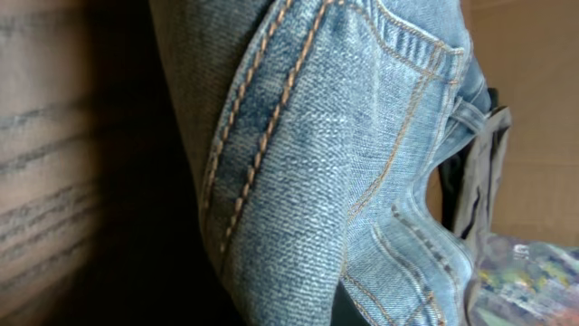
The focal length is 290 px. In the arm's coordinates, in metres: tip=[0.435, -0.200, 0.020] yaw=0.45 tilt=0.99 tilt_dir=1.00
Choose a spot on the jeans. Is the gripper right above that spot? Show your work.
Jeans: pixel (310, 125)
Going straight down, the gripper lands at: (226, 250)
Gap right in the image: about -0.022 m, ignoring height (the point only appears right of the landing spot because of the viewpoint)
Gap up in the image: about 0.042 m
Image right, in the arm's axes = (cos(yaw), sin(yaw)) = (cos(0.45), sin(0.45)) = (0.900, 0.435)
Image up, in the arm's axes = (-sin(yaw), cos(yaw)) = (-0.435, 0.900)
Move = gap right * image right + gap up * image up = -0.022 * (0.900, 0.435) + 0.042 * (-0.435, 0.900) = (-0.038, 0.028) m
Target = tip + move = (0.435, -0.200) + (-0.038, 0.028) = (0.397, -0.172) m
Distance to move = sqrt((-0.038)^2 + 0.028^2) = 0.047 m
Lined up (within 0.02 m)? 0.047 >= 0.02, so no
